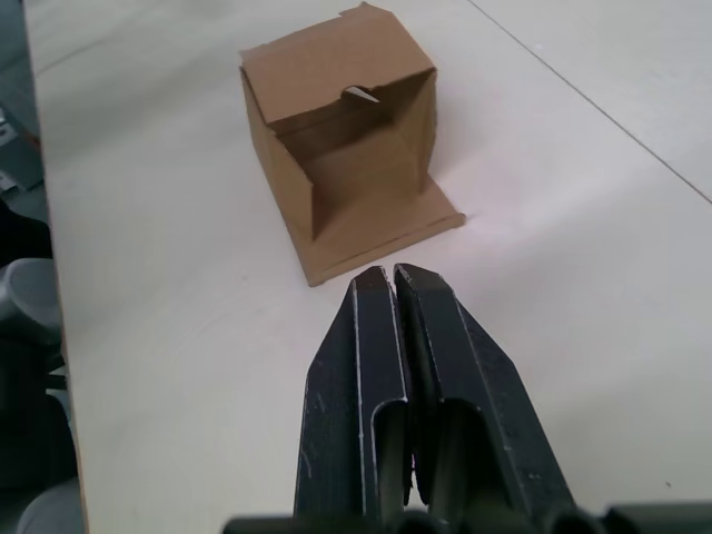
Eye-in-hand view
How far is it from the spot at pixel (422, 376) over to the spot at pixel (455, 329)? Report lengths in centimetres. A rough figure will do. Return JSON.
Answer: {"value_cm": 1}
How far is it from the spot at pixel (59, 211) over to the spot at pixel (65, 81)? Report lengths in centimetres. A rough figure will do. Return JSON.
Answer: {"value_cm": 17}
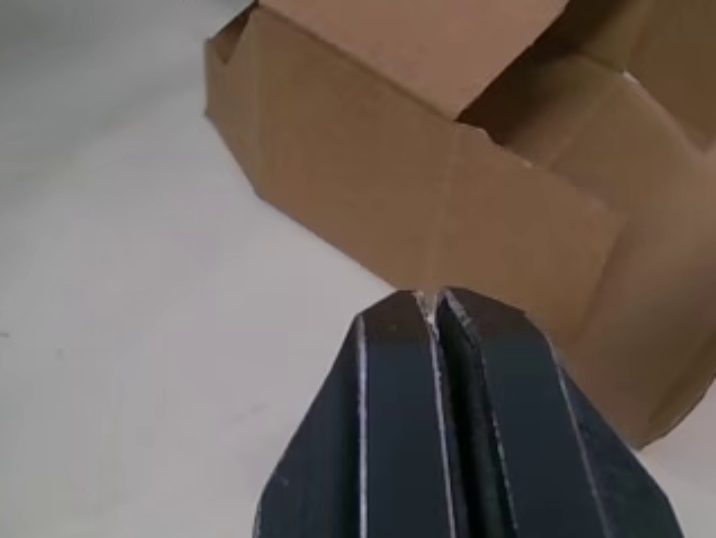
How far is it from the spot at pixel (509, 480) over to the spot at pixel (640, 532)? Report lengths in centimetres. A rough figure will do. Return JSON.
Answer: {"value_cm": 1}
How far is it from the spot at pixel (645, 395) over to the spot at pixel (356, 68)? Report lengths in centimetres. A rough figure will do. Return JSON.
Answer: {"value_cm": 11}
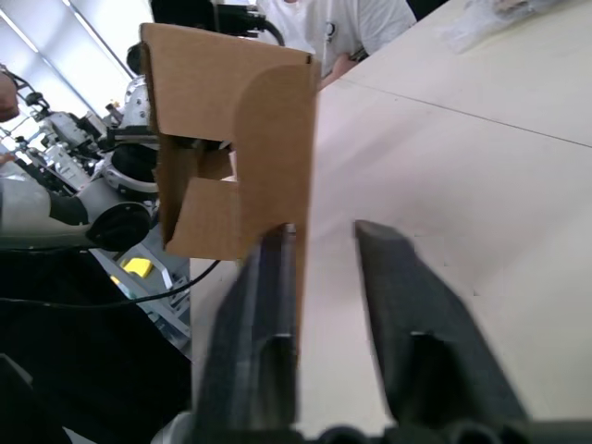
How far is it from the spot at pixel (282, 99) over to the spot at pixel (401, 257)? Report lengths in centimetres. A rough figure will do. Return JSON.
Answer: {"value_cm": 5}
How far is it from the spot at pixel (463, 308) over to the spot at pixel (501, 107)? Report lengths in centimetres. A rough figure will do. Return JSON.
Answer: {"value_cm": 37}
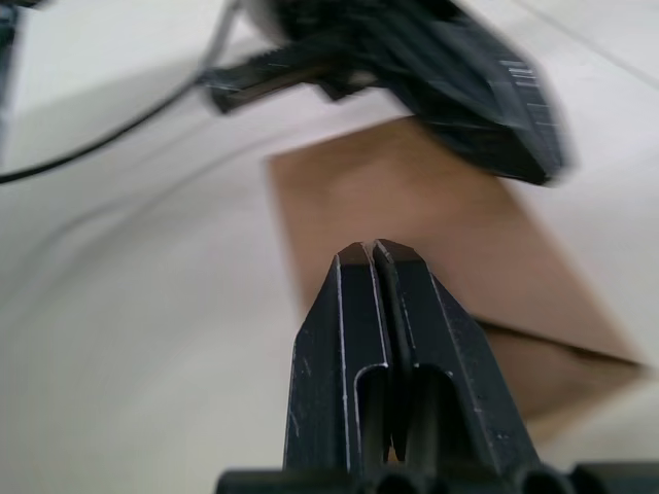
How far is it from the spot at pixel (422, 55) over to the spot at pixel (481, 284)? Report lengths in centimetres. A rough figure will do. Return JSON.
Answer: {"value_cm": 6}
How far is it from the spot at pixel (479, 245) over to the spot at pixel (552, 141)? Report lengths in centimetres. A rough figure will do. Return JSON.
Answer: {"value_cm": 3}
